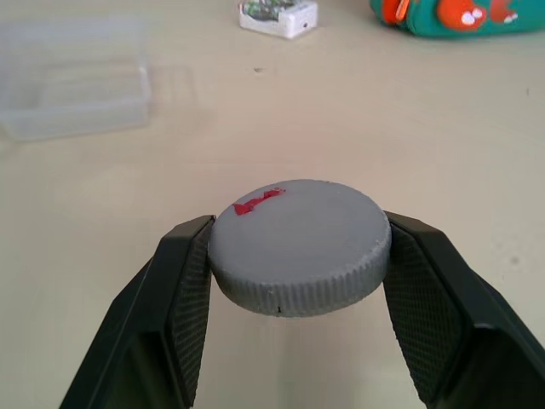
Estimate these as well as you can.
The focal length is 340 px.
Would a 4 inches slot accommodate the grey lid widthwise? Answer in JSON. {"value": true}
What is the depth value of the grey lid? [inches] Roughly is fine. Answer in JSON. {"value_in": 3}
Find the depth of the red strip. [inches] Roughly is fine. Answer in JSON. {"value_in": 4}
